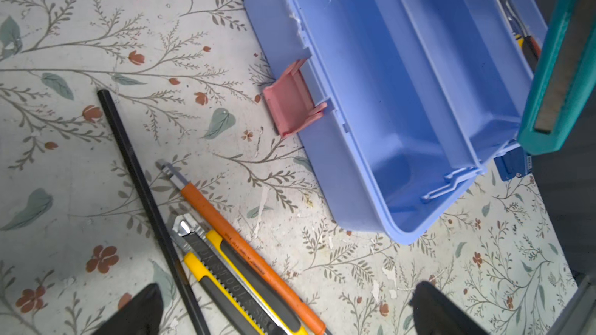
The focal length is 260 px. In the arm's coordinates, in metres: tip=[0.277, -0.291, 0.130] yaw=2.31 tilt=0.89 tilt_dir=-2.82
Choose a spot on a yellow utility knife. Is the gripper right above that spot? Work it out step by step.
Yellow utility knife: at (250, 289)
Spot straight below the gripper: (219, 273)
Gap right in the image ≈ 0.024 m
Gap up in the image ≈ -0.012 m
Image right, in the arm's axes = (cos(yaw), sin(yaw)) = (cos(2.31), sin(2.31)) = (-0.674, 0.739)
Image up, in the arm's axes = (-sin(yaw), cos(yaw)) = (-0.739, -0.674)
Move = gap right * image right + gap up * image up = 0.024 * (-0.674, 0.739) + (-0.012) * (-0.739, -0.674) = (-0.007, 0.026) m
Target = tip + move = (0.277, -0.291) + (-0.007, 0.026) = (0.270, -0.265) m
Distance to move = sqrt((-0.007)^2 + 0.026^2) = 0.027 m
Lined up (within 0.02 m)? 0.027 >= 0.02, so no
